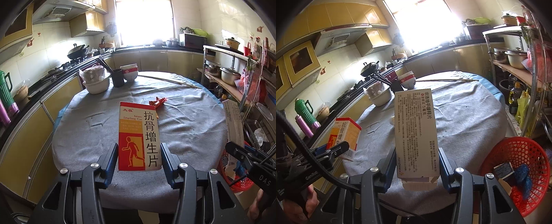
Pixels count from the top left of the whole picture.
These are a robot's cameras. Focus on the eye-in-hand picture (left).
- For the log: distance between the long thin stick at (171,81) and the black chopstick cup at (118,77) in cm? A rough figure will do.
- 33 centimeters.
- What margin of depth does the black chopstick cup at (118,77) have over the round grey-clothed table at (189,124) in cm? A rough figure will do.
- 27 centimeters.
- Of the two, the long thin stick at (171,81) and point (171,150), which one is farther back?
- The long thin stick at (171,81).
